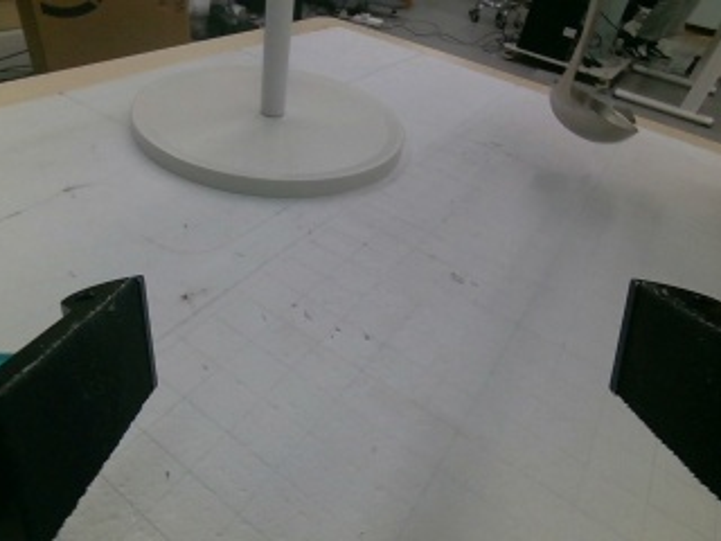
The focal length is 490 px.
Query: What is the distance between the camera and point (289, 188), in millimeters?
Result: 314 millimeters.
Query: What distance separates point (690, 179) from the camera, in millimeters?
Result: 471 millimeters.
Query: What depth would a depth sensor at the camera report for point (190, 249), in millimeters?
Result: 261 millimeters.
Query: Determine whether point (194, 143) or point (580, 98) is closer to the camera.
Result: Point (194, 143).
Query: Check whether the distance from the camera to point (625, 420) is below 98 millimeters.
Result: No.
